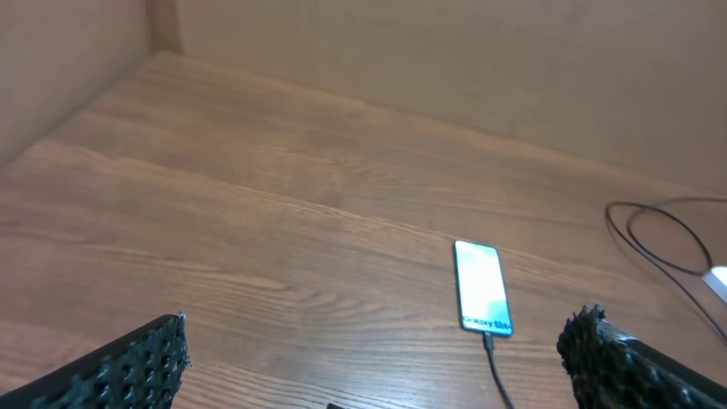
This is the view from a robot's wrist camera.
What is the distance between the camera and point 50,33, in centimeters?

58.0 centimeters.

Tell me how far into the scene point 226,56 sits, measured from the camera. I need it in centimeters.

85.0 centimeters.

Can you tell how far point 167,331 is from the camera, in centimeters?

8.8 centimeters.

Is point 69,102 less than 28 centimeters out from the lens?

No.

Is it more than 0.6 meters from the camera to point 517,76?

Yes.

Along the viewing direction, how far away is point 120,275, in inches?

18.1 inches.

